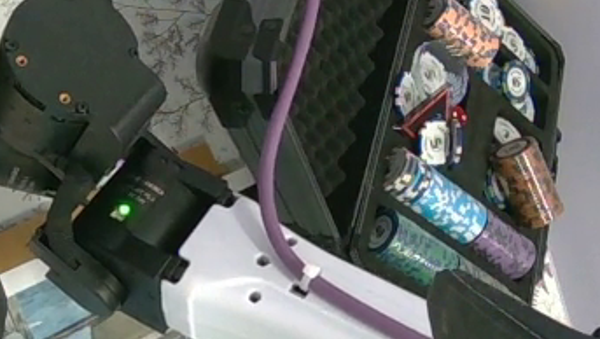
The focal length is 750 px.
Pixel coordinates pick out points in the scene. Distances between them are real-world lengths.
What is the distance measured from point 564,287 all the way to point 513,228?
26.1 cm

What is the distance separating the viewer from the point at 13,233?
434 millimetres

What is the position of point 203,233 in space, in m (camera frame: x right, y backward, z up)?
(-0.046, -0.349, -0.030)

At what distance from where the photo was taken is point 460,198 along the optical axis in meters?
0.61

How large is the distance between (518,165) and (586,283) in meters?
0.27

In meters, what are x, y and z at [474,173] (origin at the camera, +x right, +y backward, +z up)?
(0.143, -0.644, -0.004)

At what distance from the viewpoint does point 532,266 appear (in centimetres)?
66.2

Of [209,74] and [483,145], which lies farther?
[483,145]

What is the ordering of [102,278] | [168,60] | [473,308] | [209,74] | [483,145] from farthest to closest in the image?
1. [483,145]
2. [168,60]
3. [209,74]
4. [102,278]
5. [473,308]

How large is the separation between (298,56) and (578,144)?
1.827ft

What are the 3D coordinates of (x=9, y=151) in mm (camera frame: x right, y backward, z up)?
(-137, -342, 9)

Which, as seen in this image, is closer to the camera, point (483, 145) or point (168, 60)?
point (168, 60)

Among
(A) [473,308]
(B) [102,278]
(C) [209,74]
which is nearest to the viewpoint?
(A) [473,308]

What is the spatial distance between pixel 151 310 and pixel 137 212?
5.0 centimetres

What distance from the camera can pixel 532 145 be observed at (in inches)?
25.70

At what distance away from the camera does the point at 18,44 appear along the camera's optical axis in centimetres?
28.4

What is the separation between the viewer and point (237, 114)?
0.39 m

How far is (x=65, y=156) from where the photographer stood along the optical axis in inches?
12.92

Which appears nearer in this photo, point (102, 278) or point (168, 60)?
point (102, 278)

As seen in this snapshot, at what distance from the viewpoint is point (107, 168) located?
1.049ft

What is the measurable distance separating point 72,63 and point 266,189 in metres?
0.11

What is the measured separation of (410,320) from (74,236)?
0.16 meters

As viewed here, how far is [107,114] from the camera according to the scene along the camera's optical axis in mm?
296
